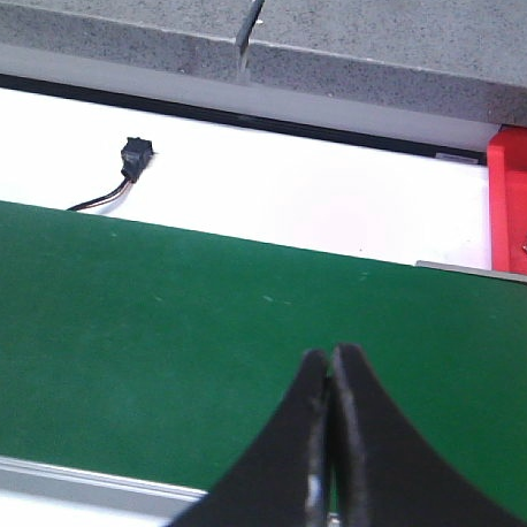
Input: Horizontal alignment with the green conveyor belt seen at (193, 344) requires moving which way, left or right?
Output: left
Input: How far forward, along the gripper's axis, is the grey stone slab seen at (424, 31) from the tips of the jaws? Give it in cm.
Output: 40.2
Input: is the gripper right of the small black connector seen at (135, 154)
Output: yes
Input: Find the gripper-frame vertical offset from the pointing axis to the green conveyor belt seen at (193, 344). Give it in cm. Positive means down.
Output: +9.3
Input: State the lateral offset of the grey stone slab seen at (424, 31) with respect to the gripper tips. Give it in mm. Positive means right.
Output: +74
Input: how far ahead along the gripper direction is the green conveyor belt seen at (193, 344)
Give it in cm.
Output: 17.2
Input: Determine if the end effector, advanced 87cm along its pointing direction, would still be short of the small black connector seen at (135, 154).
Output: no
